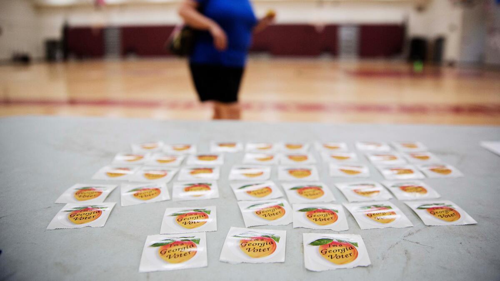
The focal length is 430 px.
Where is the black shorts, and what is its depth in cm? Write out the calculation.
Location: (216, 82)
Edge pixels: (191, 75), (239, 88)
Apparent span = √((239 − 191)² + (88 − 75)²) = 50 px
Real span ≈ 40.0 cm
Depth = focal length × real span ÷ apparent span = 430 × 40.0 ÷ 50 = 344.0 cm
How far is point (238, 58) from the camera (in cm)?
340.7
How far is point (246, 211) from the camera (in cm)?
142.6
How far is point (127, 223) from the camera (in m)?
1.36
